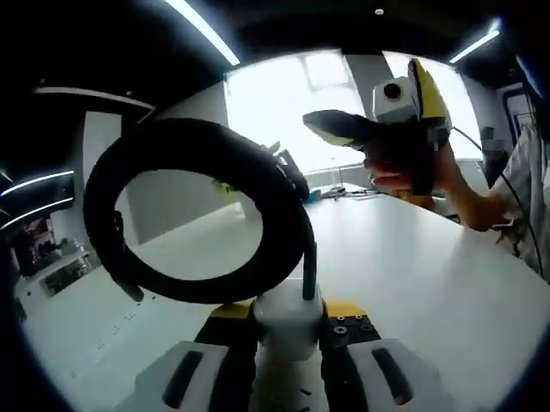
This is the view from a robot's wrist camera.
* **depth reading for the white desk at (x=430, y=283):** 16 centimetres
* **the white power strip at (x=289, y=330) depth estimate:** 8 centimetres
* **foreground pick, the surface at (x=390, y=293) vs the surface at (x=349, y=218):** the surface at (x=390, y=293)
* **closest between the surface at (x=203, y=112) and the surface at (x=333, y=69):** the surface at (x=333, y=69)
* **measured depth of the surface at (x=146, y=187):** 251 centimetres
* **est. distance the surface at (x=203, y=112) to the surface at (x=349, y=218):** 255 centimetres
* **measured distance the surface at (x=186, y=178) to the white desk at (x=430, y=283):** 279 centimetres
